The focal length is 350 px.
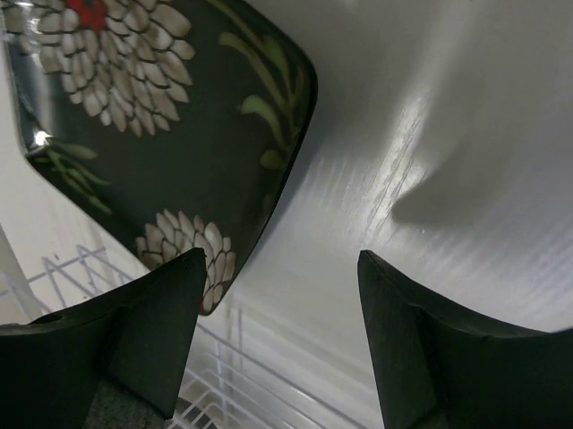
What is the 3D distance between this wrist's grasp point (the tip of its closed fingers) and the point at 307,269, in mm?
54

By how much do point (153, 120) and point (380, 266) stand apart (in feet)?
0.489

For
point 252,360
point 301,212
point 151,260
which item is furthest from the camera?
point 252,360

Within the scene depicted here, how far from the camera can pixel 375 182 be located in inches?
5.88

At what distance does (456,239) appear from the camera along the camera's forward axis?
0.468 feet

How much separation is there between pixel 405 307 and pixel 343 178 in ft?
0.269

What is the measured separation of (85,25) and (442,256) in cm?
21.2

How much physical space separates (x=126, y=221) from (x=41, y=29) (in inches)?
4.92

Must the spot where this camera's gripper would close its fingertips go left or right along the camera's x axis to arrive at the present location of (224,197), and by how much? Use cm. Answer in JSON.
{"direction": "left", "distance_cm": 3.2}

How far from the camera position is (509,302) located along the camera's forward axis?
144 millimetres

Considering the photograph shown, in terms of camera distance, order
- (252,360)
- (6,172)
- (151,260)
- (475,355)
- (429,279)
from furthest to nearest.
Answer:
(6,172)
(252,360)
(151,260)
(429,279)
(475,355)

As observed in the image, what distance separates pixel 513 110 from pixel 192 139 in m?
0.142

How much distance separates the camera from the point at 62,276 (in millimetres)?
470

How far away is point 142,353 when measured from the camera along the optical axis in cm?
8.9

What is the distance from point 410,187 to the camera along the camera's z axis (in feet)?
0.466

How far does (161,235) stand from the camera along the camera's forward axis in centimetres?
24.3

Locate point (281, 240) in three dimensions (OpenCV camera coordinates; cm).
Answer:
(-0.7, 1.6, 20.0)

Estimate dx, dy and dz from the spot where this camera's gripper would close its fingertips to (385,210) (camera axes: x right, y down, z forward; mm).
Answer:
(46, -20, 4)

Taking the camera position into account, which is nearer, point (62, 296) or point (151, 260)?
point (151, 260)

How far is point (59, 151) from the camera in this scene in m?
0.250

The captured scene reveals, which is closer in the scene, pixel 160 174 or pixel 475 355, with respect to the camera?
pixel 475 355

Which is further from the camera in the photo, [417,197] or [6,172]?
[6,172]

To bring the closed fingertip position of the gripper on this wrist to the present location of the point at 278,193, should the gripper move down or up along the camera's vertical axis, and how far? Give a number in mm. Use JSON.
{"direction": "up", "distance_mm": 27}

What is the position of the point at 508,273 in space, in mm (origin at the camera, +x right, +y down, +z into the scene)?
(85, 25, 138)

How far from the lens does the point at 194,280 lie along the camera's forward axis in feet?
0.435

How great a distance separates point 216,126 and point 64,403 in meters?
0.128

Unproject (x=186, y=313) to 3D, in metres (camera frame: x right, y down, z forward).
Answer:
(-0.038, 0.036, 0.123)
